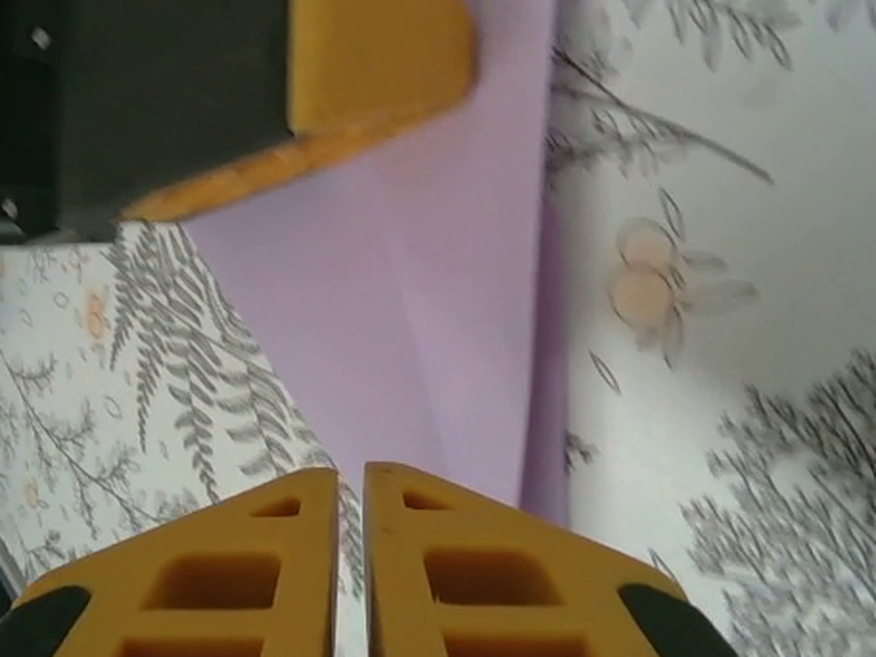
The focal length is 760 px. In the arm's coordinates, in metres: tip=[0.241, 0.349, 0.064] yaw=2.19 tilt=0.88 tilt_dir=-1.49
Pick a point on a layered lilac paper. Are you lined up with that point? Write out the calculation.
Layered lilac paper: pixel (380, 276)
Going straight down, the gripper lands at: (559, 418)
Offset right in the picture ≈ -0.040 m
Offset up in the picture ≈ 0.021 m
Picture right, in the arm's axes = (cos(yaw), sin(yaw)) = (cos(2.19), sin(2.19)) = (-0.580, 0.814)
Picture up, in the arm's axes = (-sin(yaw), cos(yaw)) = (-0.814, -0.580)
Move = offset right × picture right + offset up × picture up = -0.040 × (-0.580, 0.814) + 0.021 × (-0.814, -0.580) = (0.006, -0.045) m
Target = tip + move = (0.241, 0.349) + (0.006, -0.045) = (0.247, 0.304) m
Distance to move = √(0.006² + (-0.045)²) = 0.045 m
Lined up (within 0.02 m)? 0.045 ≥ 0.02, so no
